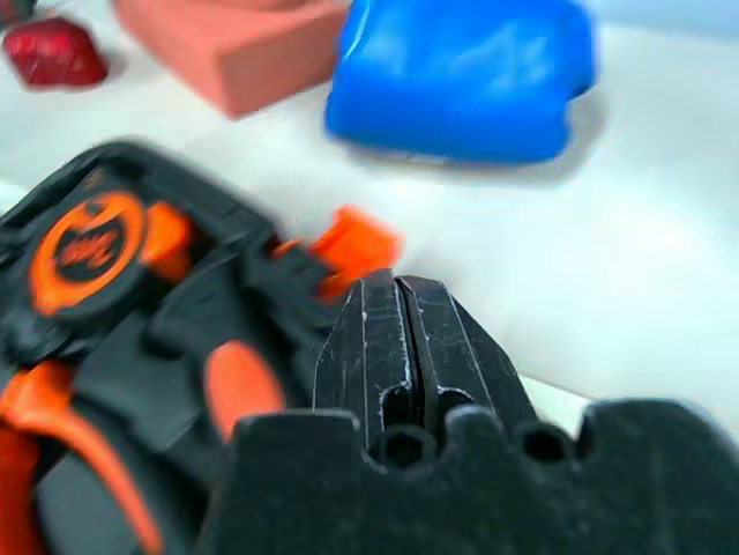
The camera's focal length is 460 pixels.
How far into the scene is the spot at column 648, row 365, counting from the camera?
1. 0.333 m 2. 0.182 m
2. 0.182 m
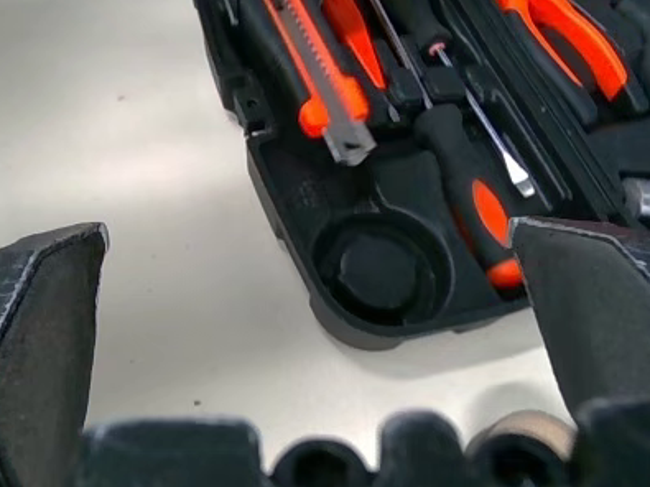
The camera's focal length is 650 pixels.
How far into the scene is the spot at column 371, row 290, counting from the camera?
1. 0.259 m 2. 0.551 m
1. 0.259 m
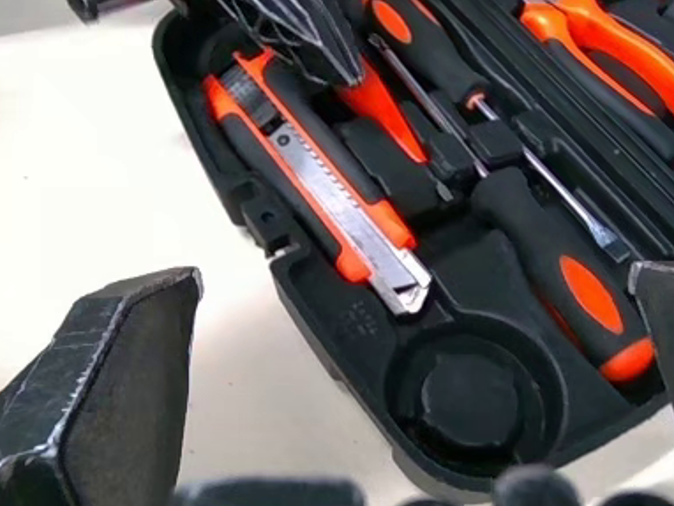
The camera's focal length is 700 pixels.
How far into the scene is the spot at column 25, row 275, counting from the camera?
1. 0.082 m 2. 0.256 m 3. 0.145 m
2. 0.256 m
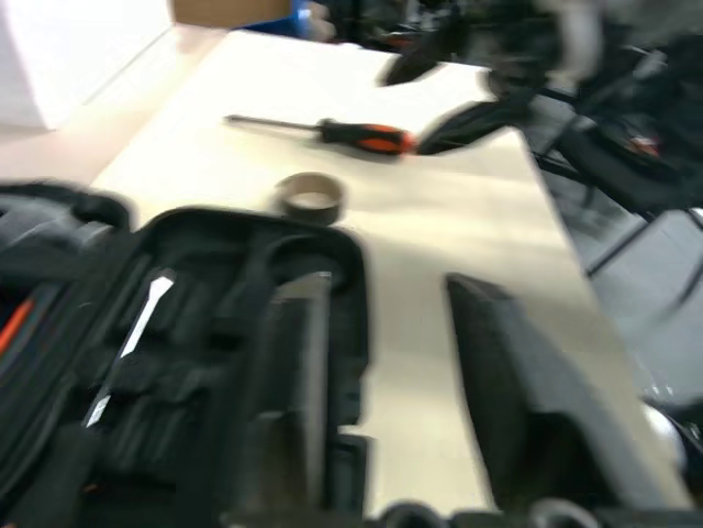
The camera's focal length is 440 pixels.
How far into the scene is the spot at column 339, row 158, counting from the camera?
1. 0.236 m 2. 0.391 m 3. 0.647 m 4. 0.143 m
2. 0.391 m
